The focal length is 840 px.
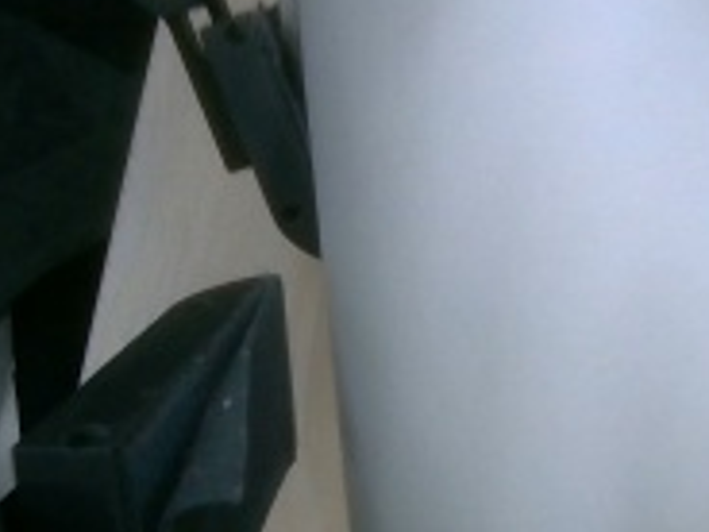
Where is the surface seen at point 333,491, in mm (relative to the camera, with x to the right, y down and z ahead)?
(-4, 50, 192)

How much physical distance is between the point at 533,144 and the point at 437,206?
0.012 meters

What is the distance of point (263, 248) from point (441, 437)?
0.128 m

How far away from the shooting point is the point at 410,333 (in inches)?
3.54

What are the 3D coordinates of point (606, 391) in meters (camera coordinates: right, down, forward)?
(0.024, 0.012, 0.076)

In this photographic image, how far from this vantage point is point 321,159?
113 mm

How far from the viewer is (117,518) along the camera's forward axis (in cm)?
6.8

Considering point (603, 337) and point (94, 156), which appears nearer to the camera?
point (603, 337)

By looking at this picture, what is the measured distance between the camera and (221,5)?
0.123 m

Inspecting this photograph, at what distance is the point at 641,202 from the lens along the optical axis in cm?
8.2

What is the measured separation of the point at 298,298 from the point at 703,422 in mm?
139

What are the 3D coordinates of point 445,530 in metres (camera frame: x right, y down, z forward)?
(0.009, 0.025, 0.080)

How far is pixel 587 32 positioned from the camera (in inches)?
3.58

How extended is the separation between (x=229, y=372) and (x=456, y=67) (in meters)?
0.042

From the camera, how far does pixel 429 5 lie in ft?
0.332

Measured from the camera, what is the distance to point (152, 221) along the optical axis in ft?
0.683

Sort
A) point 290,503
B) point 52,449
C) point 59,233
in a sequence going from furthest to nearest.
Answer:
point 59,233 → point 290,503 → point 52,449

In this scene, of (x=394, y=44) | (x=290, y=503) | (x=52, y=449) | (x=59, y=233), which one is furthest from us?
(x=59, y=233)

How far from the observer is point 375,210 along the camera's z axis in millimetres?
99

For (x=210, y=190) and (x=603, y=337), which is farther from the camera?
(x=210, y=190)

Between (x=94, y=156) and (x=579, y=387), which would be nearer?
(x=579, y=387)

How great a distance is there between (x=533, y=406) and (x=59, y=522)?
4.0cm
